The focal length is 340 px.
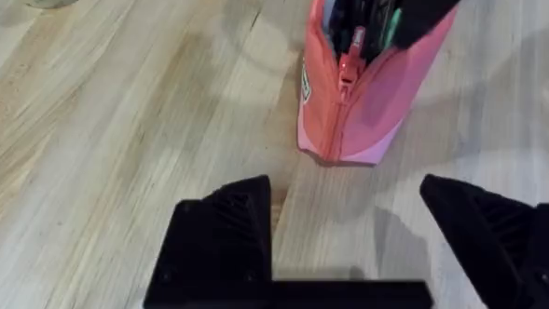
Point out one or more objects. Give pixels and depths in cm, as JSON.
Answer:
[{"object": "bag", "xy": [361, 92], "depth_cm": 24.3}]

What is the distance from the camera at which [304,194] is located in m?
0.30

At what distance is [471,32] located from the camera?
1.233 ft

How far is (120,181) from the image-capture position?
0.30 meters

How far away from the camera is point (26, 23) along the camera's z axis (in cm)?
36.7

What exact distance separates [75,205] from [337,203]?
0.751 ft

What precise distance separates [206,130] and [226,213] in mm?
200

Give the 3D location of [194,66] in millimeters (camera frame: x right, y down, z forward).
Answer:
(-82, -91, 350)

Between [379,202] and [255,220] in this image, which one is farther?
[379,202]

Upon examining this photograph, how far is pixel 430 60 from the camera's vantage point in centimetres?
27.4

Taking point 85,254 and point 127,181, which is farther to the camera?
point 127,181

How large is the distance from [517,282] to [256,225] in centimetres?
8.4

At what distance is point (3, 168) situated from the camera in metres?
0.30

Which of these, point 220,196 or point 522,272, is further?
point 220,196

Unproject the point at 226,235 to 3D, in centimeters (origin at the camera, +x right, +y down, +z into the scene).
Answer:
(-1.8, 2.9, 12.2)

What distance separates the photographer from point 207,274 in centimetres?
10.5

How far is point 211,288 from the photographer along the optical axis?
3.80 inches

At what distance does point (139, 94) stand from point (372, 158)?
23.2 centimetres
